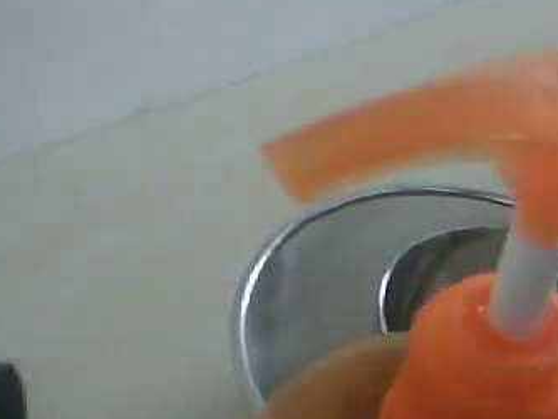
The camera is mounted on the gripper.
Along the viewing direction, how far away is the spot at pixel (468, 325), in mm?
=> about 146 mm
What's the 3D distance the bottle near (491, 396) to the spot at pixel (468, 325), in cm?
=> about 1.3 cm
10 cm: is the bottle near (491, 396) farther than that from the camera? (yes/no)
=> yes
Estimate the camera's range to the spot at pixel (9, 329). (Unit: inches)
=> about 19.0 in
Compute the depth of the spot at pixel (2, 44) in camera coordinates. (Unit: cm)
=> about 55.3 cm
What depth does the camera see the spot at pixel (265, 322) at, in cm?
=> about 39.7 cm
